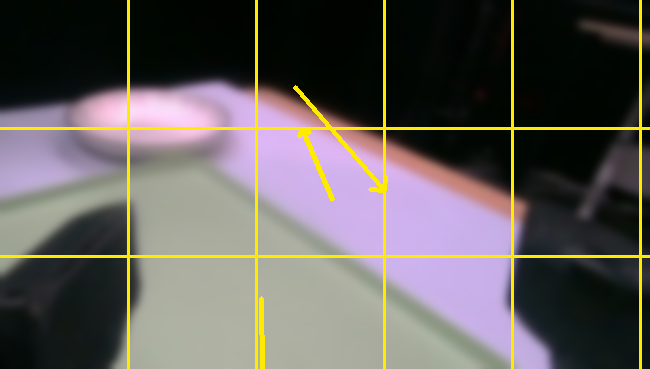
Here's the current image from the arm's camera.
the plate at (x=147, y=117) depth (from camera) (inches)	22.7
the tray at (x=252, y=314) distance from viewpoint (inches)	12.3
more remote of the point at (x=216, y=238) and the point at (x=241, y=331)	point at (x=216, y=238)
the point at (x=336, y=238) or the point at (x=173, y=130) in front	point at (x=336, y=238)
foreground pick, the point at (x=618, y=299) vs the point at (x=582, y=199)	point at (x=618, y=299)
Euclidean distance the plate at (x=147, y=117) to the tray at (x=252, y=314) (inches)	14.2
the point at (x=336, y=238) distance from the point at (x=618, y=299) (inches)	13.6
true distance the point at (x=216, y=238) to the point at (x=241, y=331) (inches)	4.1
